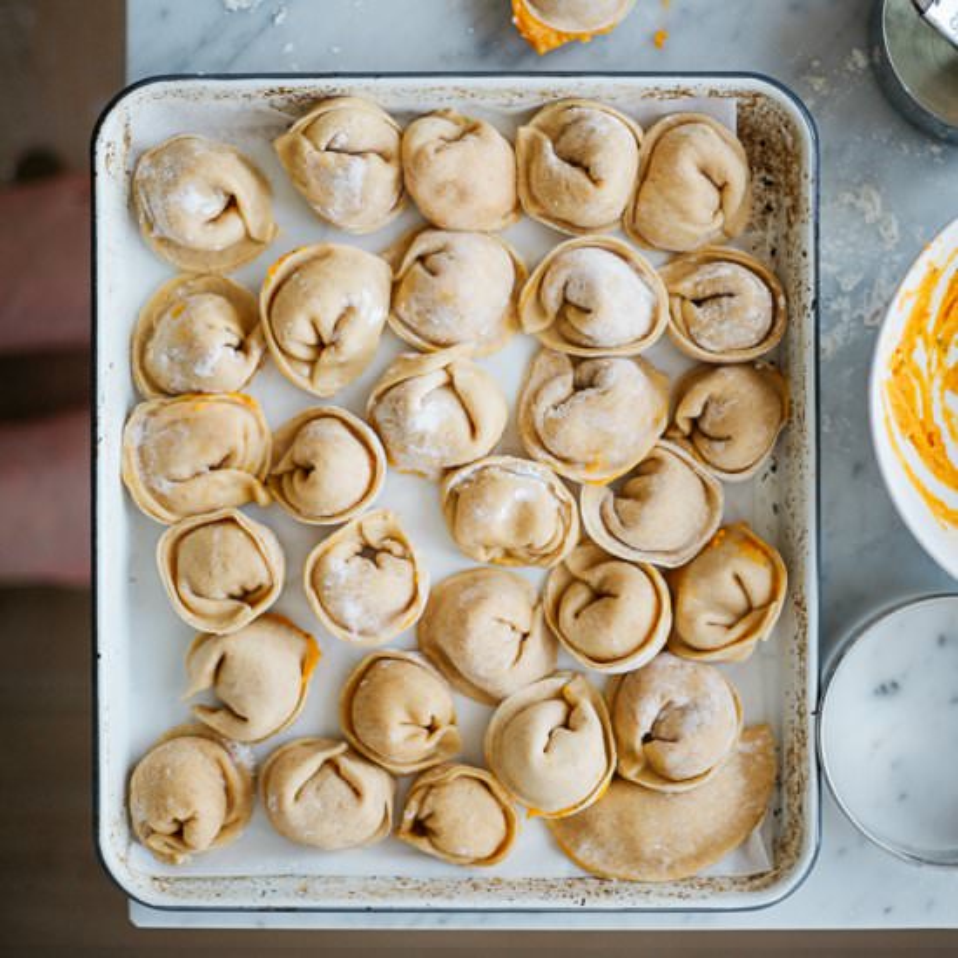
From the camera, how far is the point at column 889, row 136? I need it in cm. Roughly 86.6 centimeters
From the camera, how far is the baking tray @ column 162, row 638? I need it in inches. Roughly 33.6 inches
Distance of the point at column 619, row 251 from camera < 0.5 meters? No
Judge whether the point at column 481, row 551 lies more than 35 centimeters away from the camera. Yes
